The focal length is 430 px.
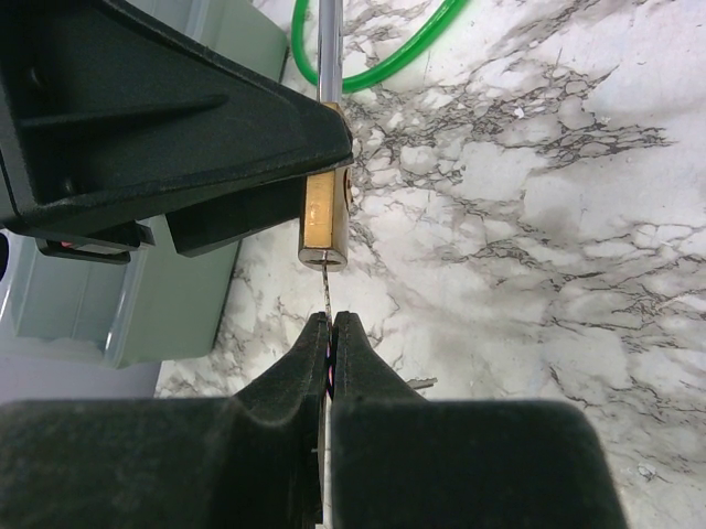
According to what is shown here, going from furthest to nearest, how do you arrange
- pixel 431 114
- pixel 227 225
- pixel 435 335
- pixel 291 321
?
pixel 291 321 > pixel 431 114 > pixel 435 335 > pixel 227 225

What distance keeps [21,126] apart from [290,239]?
34.3 cm

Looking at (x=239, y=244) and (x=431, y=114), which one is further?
(x=239, y=244)

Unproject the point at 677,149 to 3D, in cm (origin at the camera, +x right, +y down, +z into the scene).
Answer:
(16.3, -6.0, 21.7)

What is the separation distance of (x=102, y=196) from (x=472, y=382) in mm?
237

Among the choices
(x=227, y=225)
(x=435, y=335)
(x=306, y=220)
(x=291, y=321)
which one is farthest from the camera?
(x=291, y=321)

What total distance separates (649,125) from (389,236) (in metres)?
0.183

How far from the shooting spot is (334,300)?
0.381m

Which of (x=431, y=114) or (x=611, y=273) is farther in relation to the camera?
(x=431, y=114)

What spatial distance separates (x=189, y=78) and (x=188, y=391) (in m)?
0.512

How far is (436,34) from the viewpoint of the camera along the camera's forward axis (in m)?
0.344

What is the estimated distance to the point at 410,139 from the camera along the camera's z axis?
349mm

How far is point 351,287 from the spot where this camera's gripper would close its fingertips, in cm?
21.9

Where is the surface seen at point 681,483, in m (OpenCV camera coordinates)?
(0.147, 0.098, 0.194)

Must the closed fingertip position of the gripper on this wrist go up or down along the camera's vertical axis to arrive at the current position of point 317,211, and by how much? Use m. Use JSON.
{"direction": "up", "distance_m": 0.036}

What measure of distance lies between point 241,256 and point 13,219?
16.35 inches

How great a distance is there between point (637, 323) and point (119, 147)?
0.777ft

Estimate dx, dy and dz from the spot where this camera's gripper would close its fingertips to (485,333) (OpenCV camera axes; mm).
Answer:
(88, 22, 125)

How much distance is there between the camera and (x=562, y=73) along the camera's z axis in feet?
0.876

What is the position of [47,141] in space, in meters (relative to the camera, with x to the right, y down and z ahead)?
(-0.077, -0.031, 0.107)

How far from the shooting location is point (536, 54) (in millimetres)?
282

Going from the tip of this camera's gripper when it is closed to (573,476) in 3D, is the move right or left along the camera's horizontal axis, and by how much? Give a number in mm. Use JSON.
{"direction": "right", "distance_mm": 21}

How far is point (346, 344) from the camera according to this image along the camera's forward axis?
0.112 m

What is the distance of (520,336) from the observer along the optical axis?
0.258 meters

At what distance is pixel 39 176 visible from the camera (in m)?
0.101

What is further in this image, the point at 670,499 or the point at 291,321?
the point at 291,321

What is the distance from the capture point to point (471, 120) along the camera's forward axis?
31.0 cm
